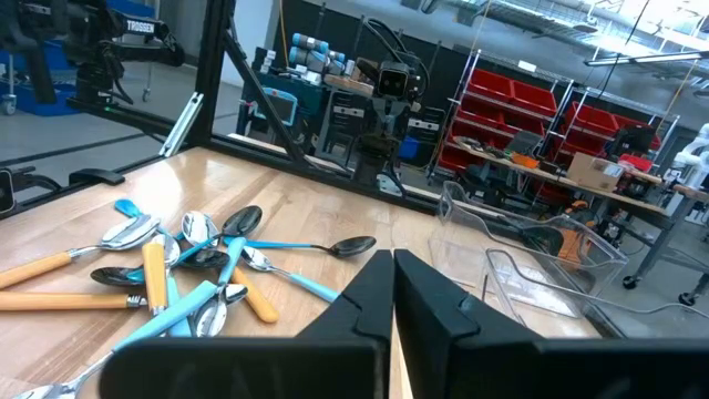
Sideways move to line up with the light-blue handle at pixel (203, 293), please. Report lengths in meters. Reply in plain English.
The lateral shift required before the jaws line up with the light-blue handle at pixel (203, 293) is 0.142 metres to the left.
With 0.1 metres more along my pointing direction, would I still be short of the light-blue handle at pixel (203, 293)? Reply YES or NO.
YES.
How far should the fingers shift up or down, in the wrist frame, to be in line with the light-blue handle at pixel (203, 293) (meters)? Reply in plain English.
The TCP, moving up or down in the tool frame to center on the light-blue handle at pixel (203, 293), needs to go 0.127 metres down.
